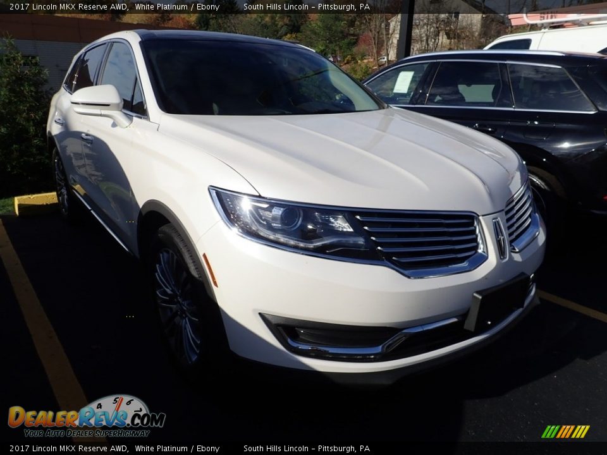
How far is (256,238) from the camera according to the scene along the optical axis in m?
1.84

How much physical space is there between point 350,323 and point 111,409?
1296mm

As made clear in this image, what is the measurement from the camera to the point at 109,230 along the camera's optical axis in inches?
133

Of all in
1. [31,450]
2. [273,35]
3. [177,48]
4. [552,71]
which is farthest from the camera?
[273,35]

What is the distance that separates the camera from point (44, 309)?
10.5 feet

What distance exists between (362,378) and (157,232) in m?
1.17

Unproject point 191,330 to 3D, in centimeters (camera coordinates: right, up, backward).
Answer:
(-53, -49, -232)

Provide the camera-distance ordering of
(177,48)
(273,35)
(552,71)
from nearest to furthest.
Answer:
(177,48)
(552,71)
(273,35)

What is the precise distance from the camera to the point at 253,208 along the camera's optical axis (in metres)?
1.88

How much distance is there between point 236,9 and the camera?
36.7 metres

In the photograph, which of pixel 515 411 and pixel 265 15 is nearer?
pixel 515 411

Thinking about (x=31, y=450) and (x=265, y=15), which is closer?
(x=31, y=450)

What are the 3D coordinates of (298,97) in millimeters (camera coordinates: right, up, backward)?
(-35, 844, -3182)

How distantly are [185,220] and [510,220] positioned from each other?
4.84 ft

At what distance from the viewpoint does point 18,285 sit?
3568mm

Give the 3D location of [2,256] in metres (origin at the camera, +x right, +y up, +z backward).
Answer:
(-2.52, -0.25, -4.11)

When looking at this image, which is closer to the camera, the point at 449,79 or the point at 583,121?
the point at 583,121

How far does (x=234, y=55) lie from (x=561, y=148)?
2.48 meters

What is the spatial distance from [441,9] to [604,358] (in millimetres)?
16402

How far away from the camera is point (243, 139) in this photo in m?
2.29

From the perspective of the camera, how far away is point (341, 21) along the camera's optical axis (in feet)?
100.0

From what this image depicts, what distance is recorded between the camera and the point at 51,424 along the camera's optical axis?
2.22 m

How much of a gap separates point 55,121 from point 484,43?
1624 centimetres
